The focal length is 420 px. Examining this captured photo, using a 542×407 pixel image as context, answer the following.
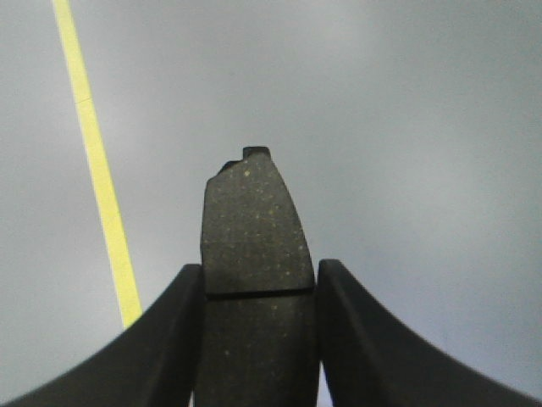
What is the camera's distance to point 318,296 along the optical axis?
0.095 m

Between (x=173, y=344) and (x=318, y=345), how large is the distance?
0.034 metres

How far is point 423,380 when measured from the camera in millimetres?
66

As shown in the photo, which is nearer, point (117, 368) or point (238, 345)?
point (117, 368)

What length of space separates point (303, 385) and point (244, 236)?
0.128 feet

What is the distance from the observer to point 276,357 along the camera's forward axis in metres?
0.108

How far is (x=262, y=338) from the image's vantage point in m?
0.108

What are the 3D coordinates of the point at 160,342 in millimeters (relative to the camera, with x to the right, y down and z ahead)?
(-18, 28, 75)

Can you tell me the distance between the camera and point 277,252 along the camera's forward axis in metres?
0.112

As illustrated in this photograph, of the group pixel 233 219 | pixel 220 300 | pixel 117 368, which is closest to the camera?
pixel 117 368

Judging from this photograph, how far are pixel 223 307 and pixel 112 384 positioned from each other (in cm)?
4.6

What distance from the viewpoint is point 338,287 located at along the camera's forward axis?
0.326ft

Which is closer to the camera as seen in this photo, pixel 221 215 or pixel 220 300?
pixel 220 300

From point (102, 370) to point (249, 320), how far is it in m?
0.049

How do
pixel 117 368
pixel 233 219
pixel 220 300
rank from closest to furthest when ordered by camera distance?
pixel 117 368 → pixel 220 300 → pixel 233 219

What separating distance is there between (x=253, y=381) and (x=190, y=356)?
41 mm

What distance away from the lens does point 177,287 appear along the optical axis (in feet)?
0.319

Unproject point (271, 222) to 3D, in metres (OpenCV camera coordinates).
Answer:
(0.003, 0.011, 0.116)

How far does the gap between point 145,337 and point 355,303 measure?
0.044 metres

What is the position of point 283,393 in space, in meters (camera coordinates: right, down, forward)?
(0.006, 0.053, 0.106)

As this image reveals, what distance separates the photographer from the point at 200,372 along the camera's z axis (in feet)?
0.338

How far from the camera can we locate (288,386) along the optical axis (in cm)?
10.7
